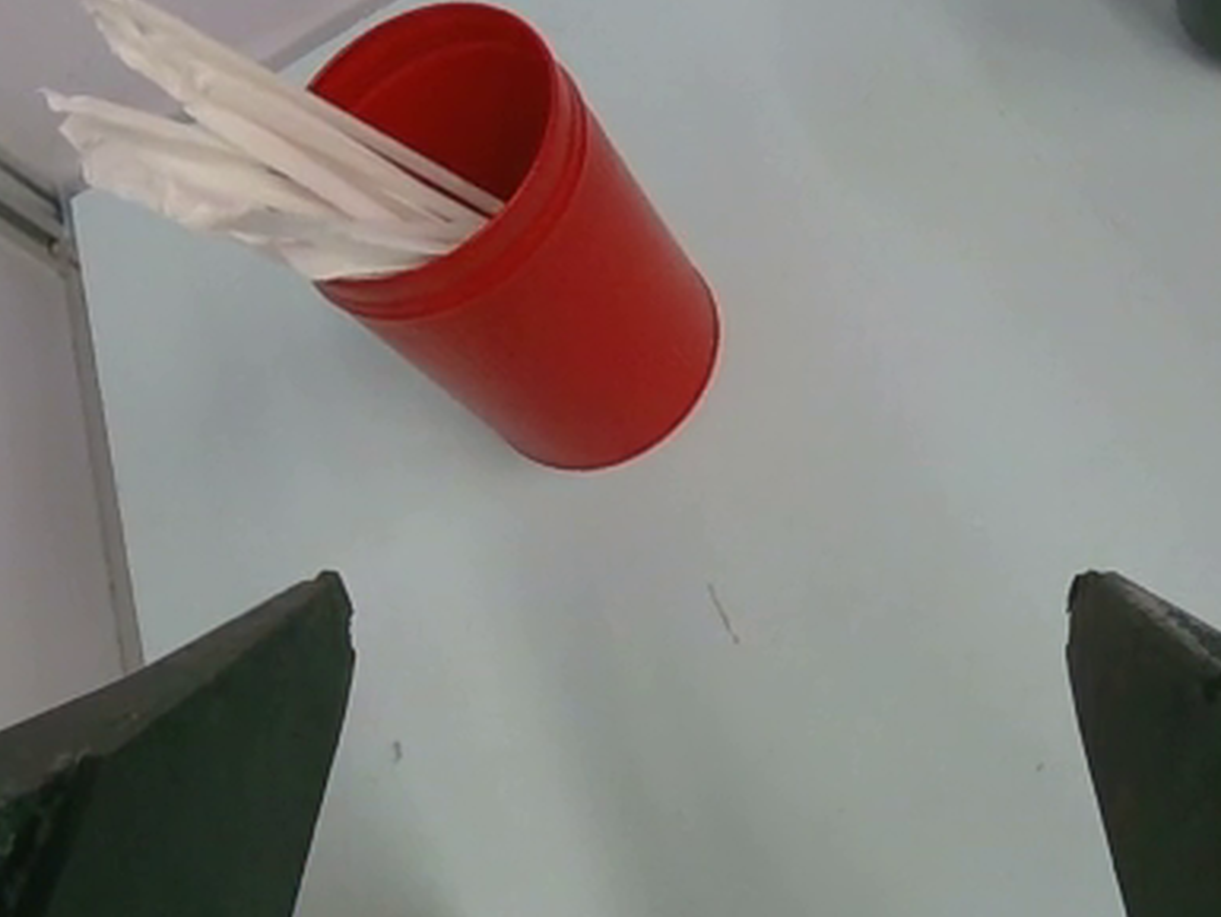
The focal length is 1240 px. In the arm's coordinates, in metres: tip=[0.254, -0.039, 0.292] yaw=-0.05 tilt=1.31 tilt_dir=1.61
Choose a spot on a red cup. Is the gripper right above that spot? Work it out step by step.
Red cup: at (569, 322)
Where the gripper would land: (1008, 847)
Offset right in the picture ≈ -0.115 m
Offset up in the picture ≈ 0.161 m
Picture right, in the arm's axes = (cos(yaw), sin(yaw)) = (cos(-0.05), sin(-0.05)) = (0.999, -0.050)
Picture up, in the arm's axes = (-sin(yaw), cos(yaw)) = (0.050, 0.999)
Move = offset right × picture right + offset up × picture up = -0.115 × (0.999, -0.050) + 0.161 × (0.050, 0.999) = (-0.107, 0.167) m
Goal = tip + move = (0.254, -0.039) + (-0.107, 0.167) = (0.147, 0.128) m
Distance to move = √((-0.107)² + 0.167²) = 0.198 m
Lined up (within 0.02 m)? 0.198 ≥ 0.02, so no
